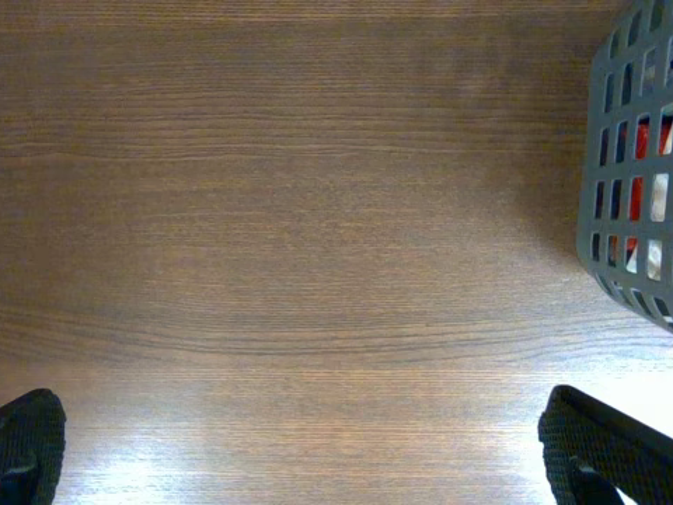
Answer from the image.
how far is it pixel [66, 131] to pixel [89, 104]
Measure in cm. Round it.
~3 cm
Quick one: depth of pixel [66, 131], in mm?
~365 mm
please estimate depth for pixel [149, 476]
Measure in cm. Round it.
~39 cm
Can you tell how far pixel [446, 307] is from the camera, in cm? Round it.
~38 cm
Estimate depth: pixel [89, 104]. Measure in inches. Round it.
~14 in
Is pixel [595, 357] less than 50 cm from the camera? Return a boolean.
true
